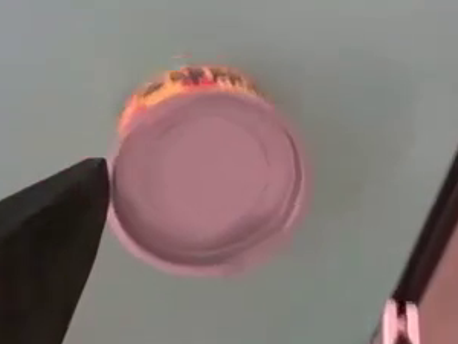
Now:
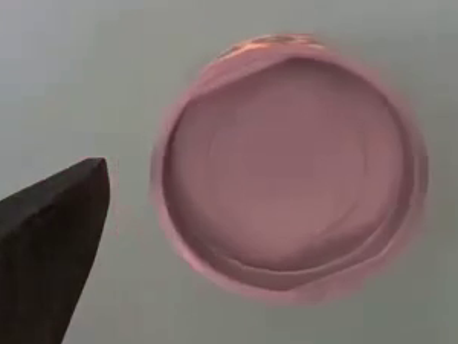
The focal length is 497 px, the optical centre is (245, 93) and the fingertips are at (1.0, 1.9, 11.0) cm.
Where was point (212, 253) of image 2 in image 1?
[152, 242]
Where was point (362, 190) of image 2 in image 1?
[264, 184]
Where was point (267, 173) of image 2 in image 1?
[191, 180]
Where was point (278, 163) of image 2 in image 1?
[199, 172]
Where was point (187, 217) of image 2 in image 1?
[130, 218]
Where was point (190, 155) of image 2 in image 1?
[129, 173]
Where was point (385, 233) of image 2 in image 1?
[283, 213]
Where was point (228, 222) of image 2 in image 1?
[163, 219]
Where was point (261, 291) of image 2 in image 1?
[192, 268]
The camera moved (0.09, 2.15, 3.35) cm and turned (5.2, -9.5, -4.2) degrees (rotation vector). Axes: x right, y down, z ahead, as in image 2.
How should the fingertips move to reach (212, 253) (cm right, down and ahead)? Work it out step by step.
Same point in image 1: (152, 242)
Lens distortion: small
With the camera's turn undone = (152, 242) rotated by (-5.2, 9.5, 4.2) degrees = (221, 285)
Parallax in y = 285 − 253 = 32 px
Pixels from centre = 285 − 93 = 192 px
Depth = (focal length × move down − pixels from centre × move ahead) / parallax = (497 × 2.15 − 192 × 3.35) / 32 = (1068.55 − 643.2) / 32 = 425.35 / 32 = 13.3 cm
Right of the camera = (x − centre x) × depth / focal length = (212 − 245) × 13.3 / 497 = -0.9 cm
Down from the camera = (y − centre y) × depth / focal length = (253 − 93) × 13.3 / 497 = 4.3 cm
From the fingertips = (right, down, depth) − fingertips = (-0.9, 4.3, 13.3) − (1.0, 1.9, 11.0) = (-1.9, 2.4, 2.3) cm
Would the fingertips close on that exact spot? no
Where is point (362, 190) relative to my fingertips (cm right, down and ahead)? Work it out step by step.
Same point in image 1: (264, 184)
Lens distortion: small
With the camera's turn undone = (264, 184) rotated by (-5.2, 9.5, 4.2) degrees = (340, 238)
Parallax in y = 238 − 190 = 48 px
Pixels from centre = 238 − 93 = 145 px
Depth = (focal length × move down − pixels from centre × move ahead) / parallax = (497 × 2.15 − 145 × 3.35) / 48 = (1068.55 − 485.75) / 48 = 582.8 / 48 = 12.1 cm
Right of the camera = (x − centre x) × depth / focal length = (362 − 245) × 12.1 / 497 = 2.8 cm
Down from the camera = (y − centre y) × depth / focal length = (190 − 93) × 12.1 / 497 = 2.4 cm
From the fingertips = (right, down, depth) − fingertips = (2.8, 2.4, 12.1) − (1.0, 1.9, 11.0) = (1.8, 0.5, 1.1) cm
Would the fingertips close on that exact spot? maybe
